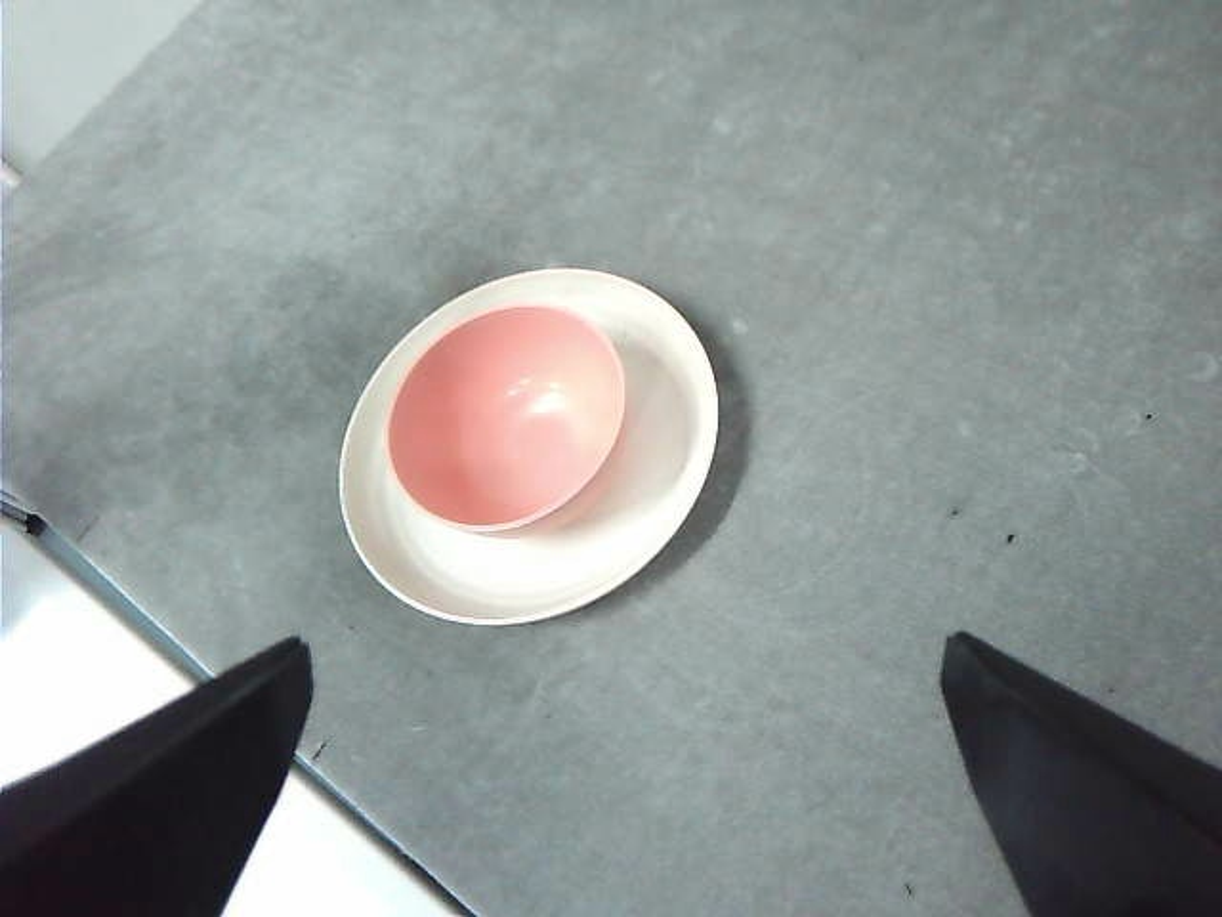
the bowl seen at (506, 415)_width (metres) = 0.121
the plate physical width (metres) = 0.203
depth reading for the bowl seen at (506, 415) (metres) = 0.459
Euclidean distance the plate seen at (548, 568) to the bowl seen at (506, 415) (metres) = 0.090
the plate distance from lens (metres) = 0.419
